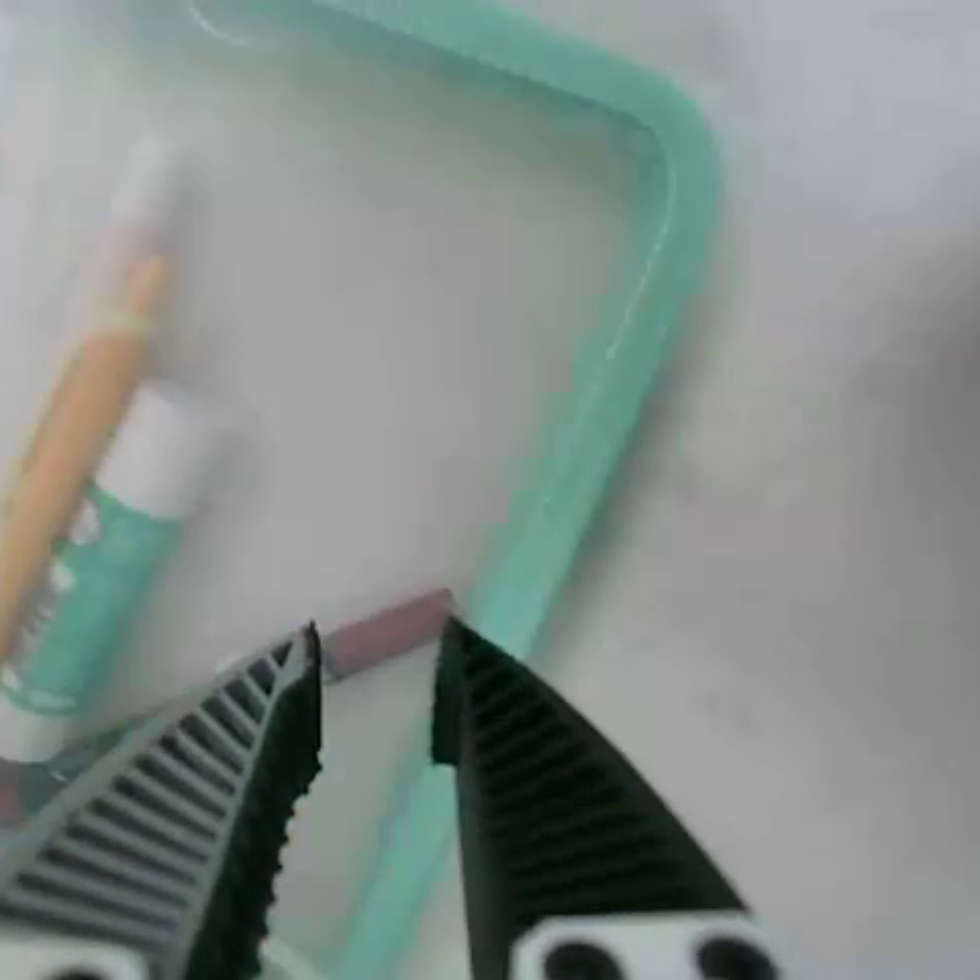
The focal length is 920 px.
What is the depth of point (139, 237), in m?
0.188
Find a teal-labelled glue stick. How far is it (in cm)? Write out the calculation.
Pixel: (107, 560)
Opposite edges: (53, 553), (144, 600)
Span in the image = sqrt((144 - 53)^2 + (600 - 553)^2) = 102 px
Actual span ≈ 2.2 cm
Depth = focal length * actual span / span in the image = 920 * 2.2 / 102 = 19.8 cm
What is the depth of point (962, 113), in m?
0.163
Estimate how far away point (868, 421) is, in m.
0.175
